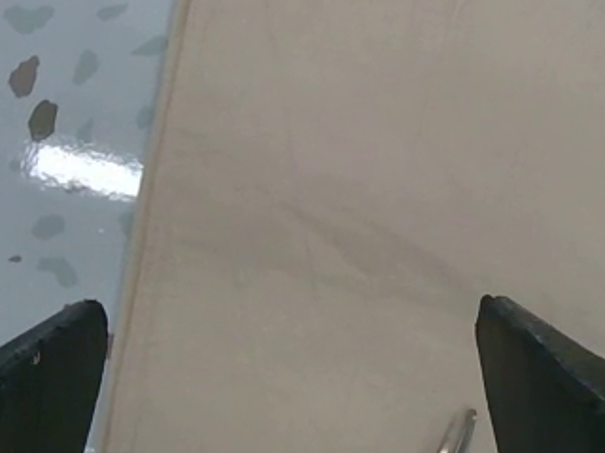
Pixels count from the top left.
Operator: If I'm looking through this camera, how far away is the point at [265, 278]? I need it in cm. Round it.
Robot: 34cm
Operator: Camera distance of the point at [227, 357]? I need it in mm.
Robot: 338mm
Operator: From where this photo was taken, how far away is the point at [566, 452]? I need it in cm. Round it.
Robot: 10cm
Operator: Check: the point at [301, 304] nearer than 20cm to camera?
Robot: no
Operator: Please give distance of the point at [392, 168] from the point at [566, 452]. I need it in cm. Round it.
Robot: 27cm
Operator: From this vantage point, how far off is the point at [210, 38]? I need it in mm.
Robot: 354mm
